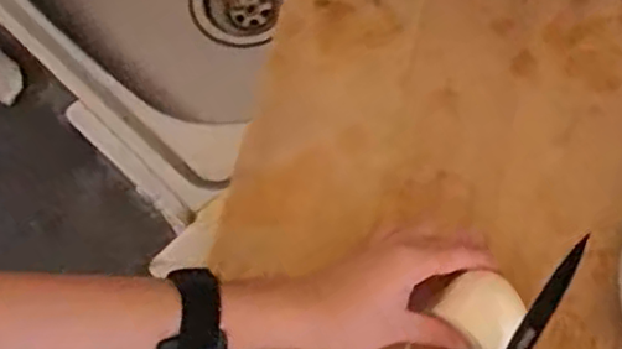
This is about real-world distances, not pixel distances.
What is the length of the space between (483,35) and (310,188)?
170mm

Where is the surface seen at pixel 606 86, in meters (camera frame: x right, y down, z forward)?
(0.214, -0.064, 0.556)

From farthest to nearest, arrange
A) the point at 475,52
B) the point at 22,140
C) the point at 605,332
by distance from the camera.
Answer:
the point at 22,140, the point at 475,52, the point at 605,332

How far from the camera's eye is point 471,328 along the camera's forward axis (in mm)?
462

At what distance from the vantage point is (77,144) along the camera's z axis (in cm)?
142.9

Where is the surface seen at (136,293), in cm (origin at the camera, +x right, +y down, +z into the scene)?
(-8.6, 6.1, 41.3)

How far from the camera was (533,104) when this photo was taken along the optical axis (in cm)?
55.7

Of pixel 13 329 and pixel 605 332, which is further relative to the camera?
pixel 605 332

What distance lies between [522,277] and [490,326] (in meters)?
0.067

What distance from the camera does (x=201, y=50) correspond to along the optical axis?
97.1 centimetres

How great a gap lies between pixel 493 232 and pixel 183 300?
21.6 cm

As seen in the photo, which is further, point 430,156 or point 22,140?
point 22,140

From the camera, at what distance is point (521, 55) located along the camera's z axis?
0.567m

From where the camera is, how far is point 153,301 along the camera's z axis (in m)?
0.414

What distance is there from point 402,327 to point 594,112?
21.9 centimetres

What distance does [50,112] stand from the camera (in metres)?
1.443

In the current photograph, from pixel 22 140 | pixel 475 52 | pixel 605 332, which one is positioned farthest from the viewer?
pixel 22 140

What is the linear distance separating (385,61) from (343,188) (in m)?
0.100

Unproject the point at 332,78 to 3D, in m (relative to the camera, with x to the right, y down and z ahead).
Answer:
(0.017, -0.068, 0.572)

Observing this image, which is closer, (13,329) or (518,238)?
(13,329)

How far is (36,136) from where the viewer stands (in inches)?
56.95

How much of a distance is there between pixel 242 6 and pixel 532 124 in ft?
1.361

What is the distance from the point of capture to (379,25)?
58.0 centimetres
